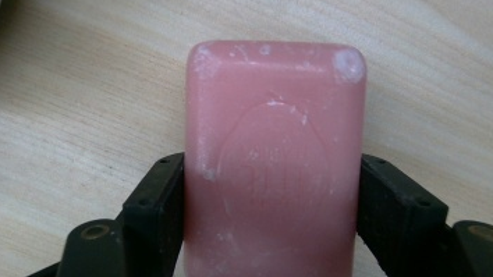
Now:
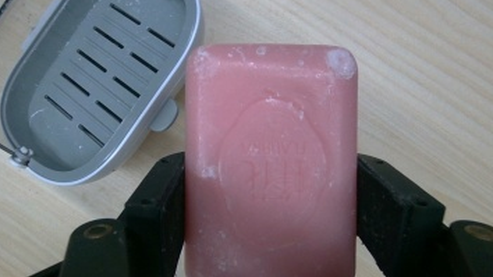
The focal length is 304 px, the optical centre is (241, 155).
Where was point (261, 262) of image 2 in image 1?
moved
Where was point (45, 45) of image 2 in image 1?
out of view
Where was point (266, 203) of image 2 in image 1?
moved
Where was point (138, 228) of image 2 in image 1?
on the gripper
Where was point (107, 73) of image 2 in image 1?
out of view
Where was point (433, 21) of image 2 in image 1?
out of view
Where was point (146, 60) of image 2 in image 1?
out of view
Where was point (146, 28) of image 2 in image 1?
out of view
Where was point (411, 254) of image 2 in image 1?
on the gripper
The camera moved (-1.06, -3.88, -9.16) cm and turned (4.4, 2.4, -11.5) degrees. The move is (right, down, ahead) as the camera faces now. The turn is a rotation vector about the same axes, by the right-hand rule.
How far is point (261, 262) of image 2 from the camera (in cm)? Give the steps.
Match in image 1: it moved, so can't triangulate
Depth: about 7.7 cm
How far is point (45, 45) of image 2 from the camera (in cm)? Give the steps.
Match in image 1: out of view, so can't triangulate
Depth: about 17.2 cm
